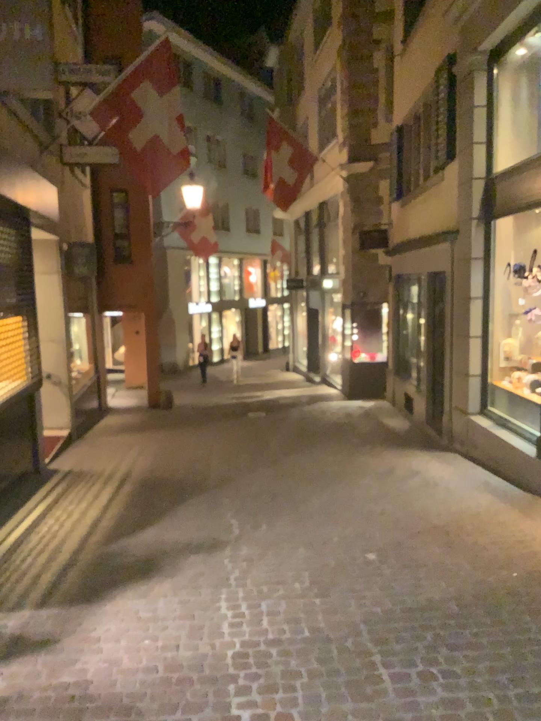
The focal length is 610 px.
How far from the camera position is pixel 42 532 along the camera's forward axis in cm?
479

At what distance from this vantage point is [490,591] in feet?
11.9

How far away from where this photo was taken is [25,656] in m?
3.01

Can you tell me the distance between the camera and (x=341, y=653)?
118 inches

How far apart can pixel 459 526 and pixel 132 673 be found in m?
2.83

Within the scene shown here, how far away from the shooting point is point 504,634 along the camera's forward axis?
3.13 m

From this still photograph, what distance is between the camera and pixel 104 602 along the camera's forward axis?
11.7 feet

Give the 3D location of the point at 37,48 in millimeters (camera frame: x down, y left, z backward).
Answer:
(-2051, 1566, -4078)

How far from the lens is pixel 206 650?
304cm

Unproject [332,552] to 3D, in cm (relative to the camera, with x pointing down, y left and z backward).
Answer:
(142, -45, -431)

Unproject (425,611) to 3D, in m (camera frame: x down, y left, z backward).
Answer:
(1.45, -0.87, -3.39)

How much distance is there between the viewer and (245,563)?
415cm

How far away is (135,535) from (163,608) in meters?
1.30

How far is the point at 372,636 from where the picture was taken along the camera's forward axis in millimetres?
3145
